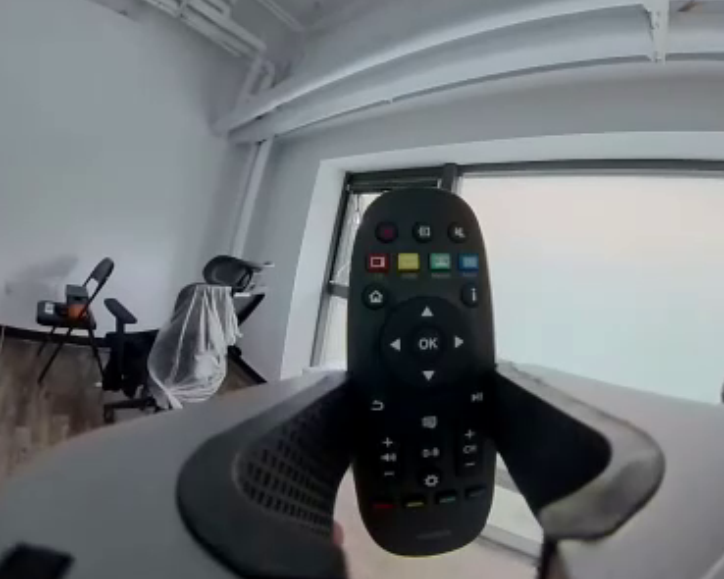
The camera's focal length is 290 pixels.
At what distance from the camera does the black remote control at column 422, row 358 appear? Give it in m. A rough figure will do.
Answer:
0.1 meters
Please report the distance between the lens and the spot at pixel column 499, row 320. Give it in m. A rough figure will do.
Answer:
1.4 meters
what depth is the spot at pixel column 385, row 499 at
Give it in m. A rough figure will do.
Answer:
0.1 meters
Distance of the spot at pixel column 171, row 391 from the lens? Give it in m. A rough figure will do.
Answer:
1.3 meters
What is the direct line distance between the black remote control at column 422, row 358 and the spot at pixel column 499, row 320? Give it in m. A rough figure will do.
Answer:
1.5 meters
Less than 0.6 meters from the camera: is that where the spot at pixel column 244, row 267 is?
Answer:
Nope
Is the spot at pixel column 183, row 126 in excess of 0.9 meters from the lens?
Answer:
Yep
